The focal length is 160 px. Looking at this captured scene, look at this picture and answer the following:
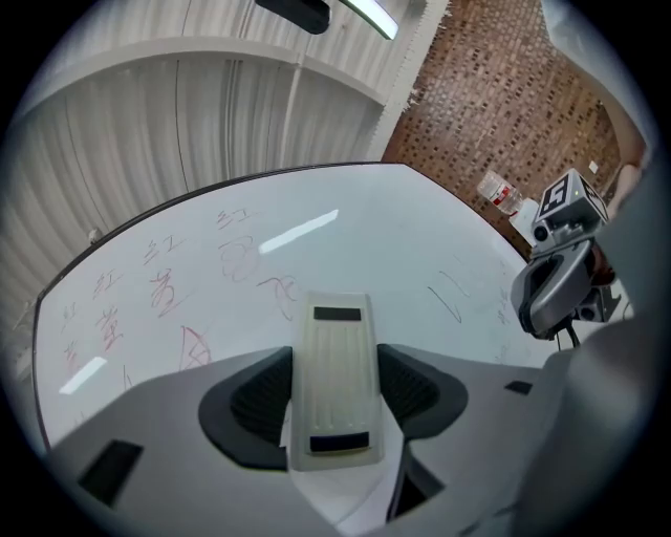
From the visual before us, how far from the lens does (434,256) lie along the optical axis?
0.241 m

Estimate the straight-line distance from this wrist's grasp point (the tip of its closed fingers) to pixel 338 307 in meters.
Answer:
0.024

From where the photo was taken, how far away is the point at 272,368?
7.8 centimetres

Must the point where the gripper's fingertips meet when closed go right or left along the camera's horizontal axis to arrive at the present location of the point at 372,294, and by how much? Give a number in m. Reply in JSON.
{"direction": "right", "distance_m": 0.034}

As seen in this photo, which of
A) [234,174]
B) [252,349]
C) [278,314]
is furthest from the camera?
[234,174]

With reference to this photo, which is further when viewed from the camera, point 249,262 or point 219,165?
point 219,165

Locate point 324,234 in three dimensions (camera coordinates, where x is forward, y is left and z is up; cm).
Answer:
(21.1, 1.3, 4.2)

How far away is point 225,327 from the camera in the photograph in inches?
4.54

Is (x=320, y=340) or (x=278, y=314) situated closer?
(x=320, y=340)

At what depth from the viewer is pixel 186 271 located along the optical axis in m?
0.133

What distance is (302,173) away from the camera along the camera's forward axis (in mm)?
315

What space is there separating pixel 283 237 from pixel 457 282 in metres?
0.269

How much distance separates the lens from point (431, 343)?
14.6 cm

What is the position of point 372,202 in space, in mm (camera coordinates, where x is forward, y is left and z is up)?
(298, -77, 125)

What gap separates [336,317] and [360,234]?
150 millimetres

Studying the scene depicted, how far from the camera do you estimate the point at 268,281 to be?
15.1 centimetres

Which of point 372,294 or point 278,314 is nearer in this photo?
point 278,314

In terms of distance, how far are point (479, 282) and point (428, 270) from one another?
5.22 inches

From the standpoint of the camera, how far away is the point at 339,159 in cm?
196.8

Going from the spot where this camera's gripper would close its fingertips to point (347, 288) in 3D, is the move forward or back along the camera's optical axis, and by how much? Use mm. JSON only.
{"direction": "forward", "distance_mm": 57}

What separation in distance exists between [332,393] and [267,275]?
12.1 centimetres

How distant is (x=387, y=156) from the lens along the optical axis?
1.758 metres

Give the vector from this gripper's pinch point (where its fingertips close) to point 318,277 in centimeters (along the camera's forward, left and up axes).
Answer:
(5.8, 2.5, 4.1)

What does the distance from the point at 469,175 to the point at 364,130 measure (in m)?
1.444

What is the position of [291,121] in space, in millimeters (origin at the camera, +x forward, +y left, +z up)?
(1174, 401, 1382)

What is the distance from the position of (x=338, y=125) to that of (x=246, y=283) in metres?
2.170

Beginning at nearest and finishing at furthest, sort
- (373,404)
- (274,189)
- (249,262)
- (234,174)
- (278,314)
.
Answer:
(373,404) < (278,314) < (249,262) < (274,189) < (234,174)
